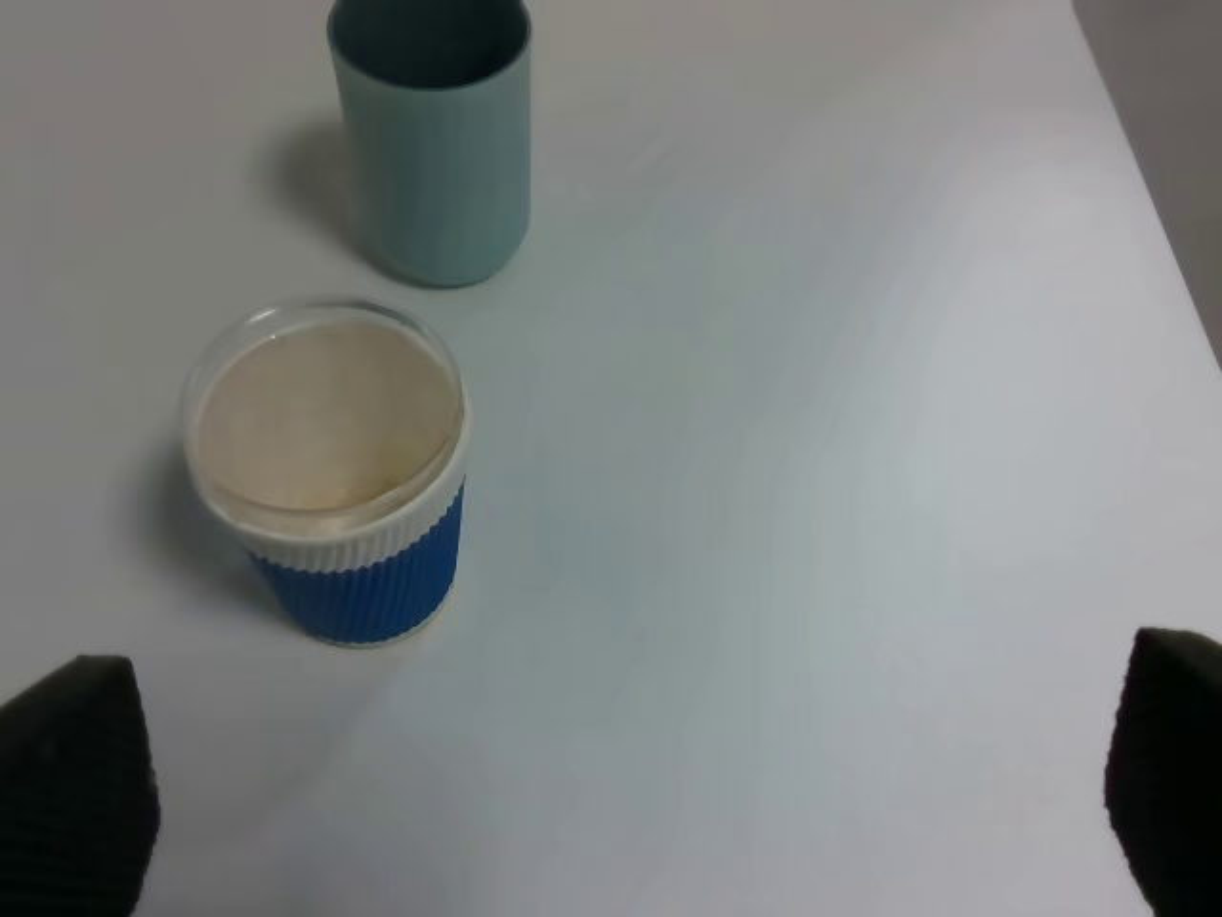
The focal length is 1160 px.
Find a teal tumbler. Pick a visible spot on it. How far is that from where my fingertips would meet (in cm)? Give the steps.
Where the fingertips would meet: at (639, 749), depth ≈ 12.0 cm
Teal tumbler: at (434, 134), depth ≈ 38.6 cm
Forward = object depth − fingertip depth = 38.6 − 12.0 = 26.6 cm
Right of the fingertips ≈ -6.2 cm
Down from the fingertips ≈ -13.7 cm
Straight-line distance = √(forward² + right² + down²) = √(26.6² + (-6.2)² + (-13.7)²) = 30.6 cm
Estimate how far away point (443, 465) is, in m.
0.301
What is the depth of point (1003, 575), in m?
0.399
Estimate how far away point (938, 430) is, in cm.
43.7
